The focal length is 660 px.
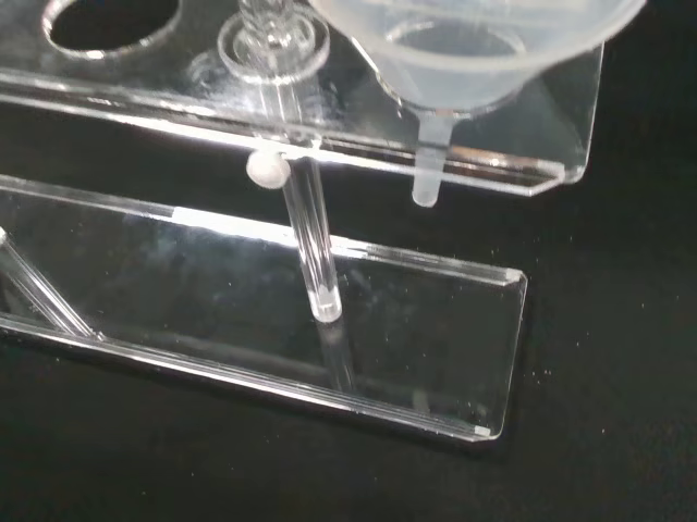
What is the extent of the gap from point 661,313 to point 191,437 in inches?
9.54

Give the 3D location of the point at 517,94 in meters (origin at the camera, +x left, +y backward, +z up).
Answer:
(-0.046, -0.187, 0.047)

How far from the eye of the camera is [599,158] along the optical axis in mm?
407

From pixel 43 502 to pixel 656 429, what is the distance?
0.282 metres

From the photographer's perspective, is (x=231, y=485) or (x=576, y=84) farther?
(x=231, y=485)

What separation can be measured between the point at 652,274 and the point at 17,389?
1.096 ft

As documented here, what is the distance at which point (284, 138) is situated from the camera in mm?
190

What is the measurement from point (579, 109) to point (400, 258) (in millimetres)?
194

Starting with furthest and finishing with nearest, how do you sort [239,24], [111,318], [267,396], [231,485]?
1. [111,318]
2. [267,396]
3. [231,485]
4. [239,24]

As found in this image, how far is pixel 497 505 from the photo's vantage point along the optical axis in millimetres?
293

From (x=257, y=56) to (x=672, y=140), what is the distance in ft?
1.008

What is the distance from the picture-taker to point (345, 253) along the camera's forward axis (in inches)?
14.65

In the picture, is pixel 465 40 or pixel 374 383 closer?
pixel 465 40

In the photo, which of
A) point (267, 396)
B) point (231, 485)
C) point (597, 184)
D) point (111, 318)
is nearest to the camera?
point (231, 485)

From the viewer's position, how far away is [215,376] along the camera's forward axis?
0.336m

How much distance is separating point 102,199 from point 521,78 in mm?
314

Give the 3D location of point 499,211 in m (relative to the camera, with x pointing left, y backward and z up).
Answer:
(-0.086, -0.387, 0.030)

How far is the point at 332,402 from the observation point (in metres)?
0.323

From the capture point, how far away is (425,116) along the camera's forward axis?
7.29 inches

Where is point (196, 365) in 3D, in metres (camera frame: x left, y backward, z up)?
(0.079, -0.339, -0.053)

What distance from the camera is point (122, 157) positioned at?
1.419 ft

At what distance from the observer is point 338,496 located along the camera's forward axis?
0.299 metres

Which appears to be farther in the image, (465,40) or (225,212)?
(225,212)
